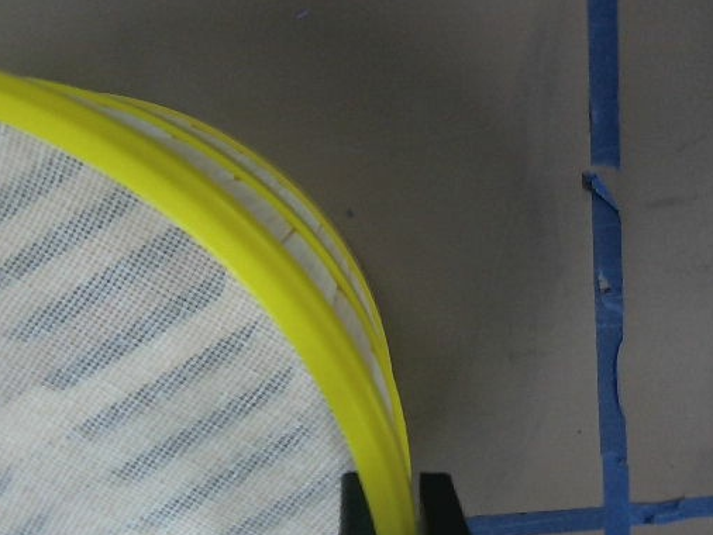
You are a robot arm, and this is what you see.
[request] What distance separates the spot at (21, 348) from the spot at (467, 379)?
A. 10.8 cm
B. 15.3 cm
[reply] B
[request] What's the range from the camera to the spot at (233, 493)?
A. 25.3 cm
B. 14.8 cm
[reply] B
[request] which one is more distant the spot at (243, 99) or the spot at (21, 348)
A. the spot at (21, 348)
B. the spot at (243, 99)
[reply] B
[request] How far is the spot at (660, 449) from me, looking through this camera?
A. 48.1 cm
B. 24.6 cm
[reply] B
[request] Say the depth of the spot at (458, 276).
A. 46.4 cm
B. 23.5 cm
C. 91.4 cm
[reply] B
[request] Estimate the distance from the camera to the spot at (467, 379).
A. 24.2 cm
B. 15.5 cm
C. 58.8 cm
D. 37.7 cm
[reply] A
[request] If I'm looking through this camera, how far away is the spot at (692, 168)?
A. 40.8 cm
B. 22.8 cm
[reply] B
